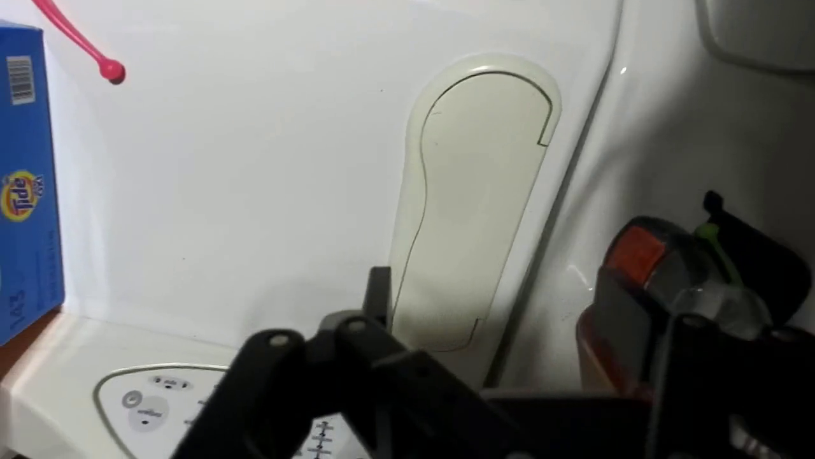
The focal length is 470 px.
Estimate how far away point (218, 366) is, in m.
0.529
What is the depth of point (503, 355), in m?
0.554
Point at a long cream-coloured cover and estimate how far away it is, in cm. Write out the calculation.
Pixel: (474, 197)
Opposite edges: (399, 195), (519, 228)
Apparent size = √((519 − 399)² + (228 − 195)²) = 124 px
Actual size ≈ 12.7 cm
Depth = focal length × actual size / apparent size = 470 × 12.7 / 124 = 48.1 cm
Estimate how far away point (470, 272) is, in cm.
49.8
